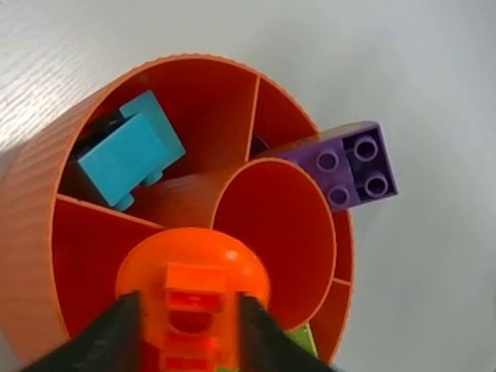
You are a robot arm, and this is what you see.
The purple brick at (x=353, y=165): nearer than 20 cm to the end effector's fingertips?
Yes.
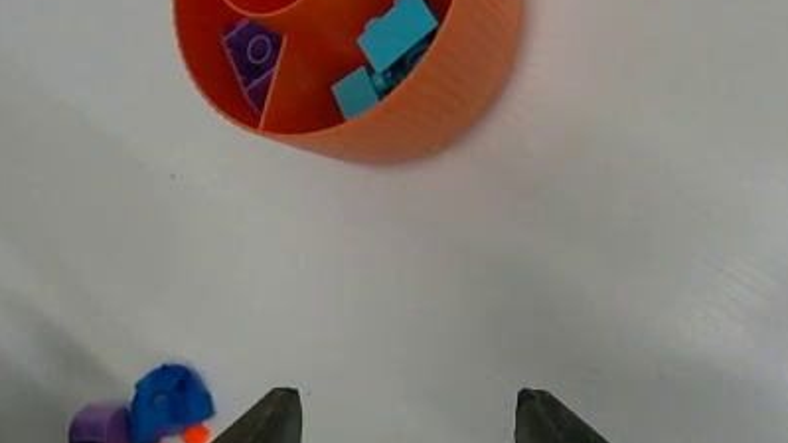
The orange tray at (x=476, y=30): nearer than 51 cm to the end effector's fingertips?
Yes.
